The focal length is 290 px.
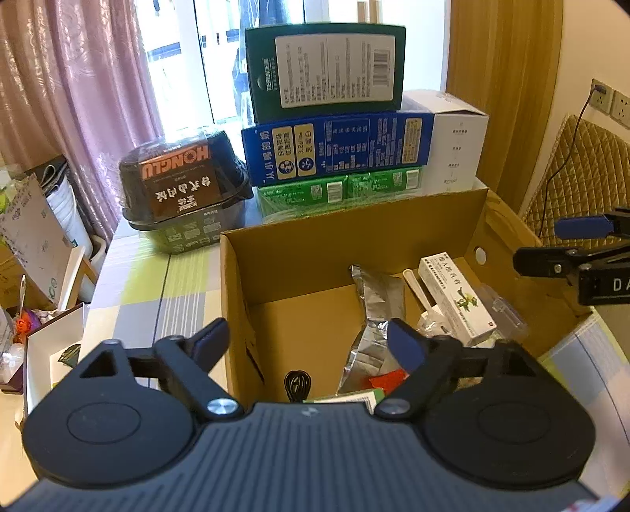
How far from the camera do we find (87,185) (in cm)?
112.6

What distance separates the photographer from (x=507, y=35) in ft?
1.481

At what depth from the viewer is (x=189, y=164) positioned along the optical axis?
35.2 centimetres

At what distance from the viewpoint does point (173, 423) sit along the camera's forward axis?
0.163 feet

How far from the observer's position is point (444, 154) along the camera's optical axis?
438 millimetres

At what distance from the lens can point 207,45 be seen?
1320mm

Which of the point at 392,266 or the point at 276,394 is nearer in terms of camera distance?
the point at 276,394

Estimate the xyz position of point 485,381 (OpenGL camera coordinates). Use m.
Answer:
(0.047, -0.035, -0.062)

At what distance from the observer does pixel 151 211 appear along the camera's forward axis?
358 millimetres

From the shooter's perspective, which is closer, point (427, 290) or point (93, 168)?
point (427, 290)

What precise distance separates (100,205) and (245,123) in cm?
133.7

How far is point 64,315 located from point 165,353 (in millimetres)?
766

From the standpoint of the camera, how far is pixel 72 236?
1044mm

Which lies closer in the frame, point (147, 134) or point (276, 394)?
point (276, 394)

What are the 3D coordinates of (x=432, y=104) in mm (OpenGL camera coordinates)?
(202, 238, -408)

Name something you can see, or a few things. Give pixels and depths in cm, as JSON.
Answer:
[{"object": "white label", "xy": [327, 71], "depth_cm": 30.4}, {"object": "crumpled silver foil pouch", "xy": [373, 303], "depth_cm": 29.3}, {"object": "white box", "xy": [456, 145], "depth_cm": 43.1}, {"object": "white plastic spoon", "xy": [417, 287], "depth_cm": 36.1}, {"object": "blue milk carton", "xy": [335, 149], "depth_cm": 38.0}]

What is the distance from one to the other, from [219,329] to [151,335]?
0.292 m

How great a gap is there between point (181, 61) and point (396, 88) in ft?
4.316
